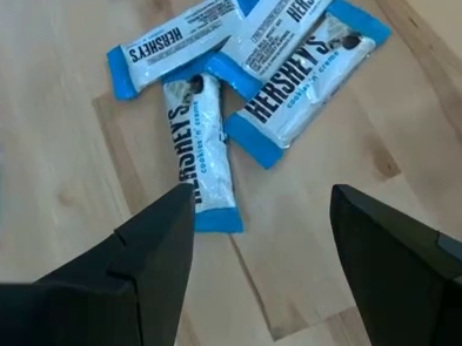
I need to know whether the bars near <239, 38> is less than 50 millimetres from the hand's fingertips. Reply YES or NO.

NO

